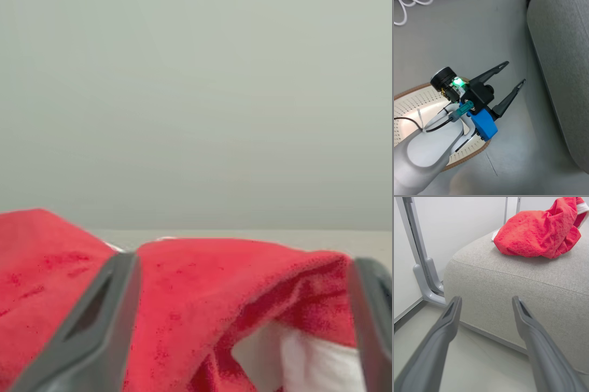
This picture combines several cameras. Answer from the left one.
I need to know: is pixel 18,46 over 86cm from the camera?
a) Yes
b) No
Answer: b
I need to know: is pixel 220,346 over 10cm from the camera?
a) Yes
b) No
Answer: a
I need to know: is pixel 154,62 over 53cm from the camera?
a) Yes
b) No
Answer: a
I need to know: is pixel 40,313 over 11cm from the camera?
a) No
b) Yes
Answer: b
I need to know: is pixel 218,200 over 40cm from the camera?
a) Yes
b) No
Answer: a
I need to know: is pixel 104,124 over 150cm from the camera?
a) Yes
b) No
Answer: b
